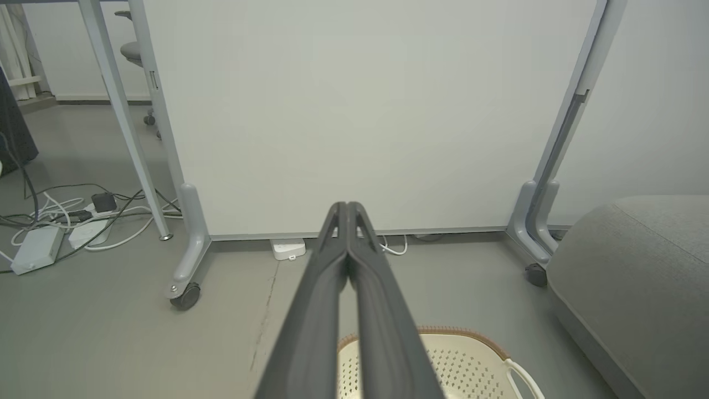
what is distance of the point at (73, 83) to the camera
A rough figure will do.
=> About 228 centimetres
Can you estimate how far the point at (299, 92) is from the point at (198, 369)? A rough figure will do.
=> About 61 centimetres
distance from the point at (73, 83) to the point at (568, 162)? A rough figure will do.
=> About 359 centimetres
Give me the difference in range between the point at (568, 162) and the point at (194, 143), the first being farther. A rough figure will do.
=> About 13 centimetres
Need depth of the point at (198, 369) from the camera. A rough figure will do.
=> About 52 centimetres
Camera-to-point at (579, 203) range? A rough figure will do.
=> About 85 centimetres
